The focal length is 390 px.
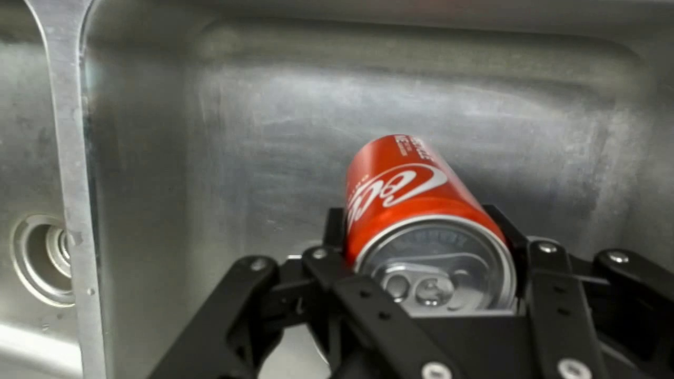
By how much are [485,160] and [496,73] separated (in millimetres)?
64

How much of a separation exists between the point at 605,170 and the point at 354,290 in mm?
259

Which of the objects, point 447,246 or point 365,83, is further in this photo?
point 365,83

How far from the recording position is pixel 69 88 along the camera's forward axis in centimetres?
22.7

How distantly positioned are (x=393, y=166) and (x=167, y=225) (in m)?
0.226

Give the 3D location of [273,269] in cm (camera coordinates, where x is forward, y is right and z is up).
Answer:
(11.5, -2.0, -2.4)

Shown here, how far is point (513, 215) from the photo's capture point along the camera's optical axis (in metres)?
0.303

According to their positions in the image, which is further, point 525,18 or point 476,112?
point 476,112

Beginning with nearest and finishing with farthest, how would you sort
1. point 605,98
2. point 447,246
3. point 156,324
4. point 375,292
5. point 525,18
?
point 375,292, point 447,246, point 525,18, point 605,98, point 156,324

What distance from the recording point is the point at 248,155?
338 millimetres

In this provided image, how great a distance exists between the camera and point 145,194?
286 millimetres

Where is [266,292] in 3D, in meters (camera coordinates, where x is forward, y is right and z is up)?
(0.108, -0.020, -0.029)

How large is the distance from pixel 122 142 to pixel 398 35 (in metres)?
0.209

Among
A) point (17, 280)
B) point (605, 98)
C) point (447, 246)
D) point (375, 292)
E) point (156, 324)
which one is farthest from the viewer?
point (17, 280)

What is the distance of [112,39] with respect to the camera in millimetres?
236

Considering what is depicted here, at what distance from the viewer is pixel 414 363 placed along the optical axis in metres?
0.073

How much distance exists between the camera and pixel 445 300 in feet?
0.436

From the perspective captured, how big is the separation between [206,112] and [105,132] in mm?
95

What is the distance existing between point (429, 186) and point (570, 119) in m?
0.197

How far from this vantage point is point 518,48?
27.3cm

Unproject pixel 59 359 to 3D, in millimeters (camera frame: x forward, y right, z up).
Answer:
(465, -336, -205)

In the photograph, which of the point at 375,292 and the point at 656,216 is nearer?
the point at 375,292

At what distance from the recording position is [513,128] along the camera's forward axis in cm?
28.7
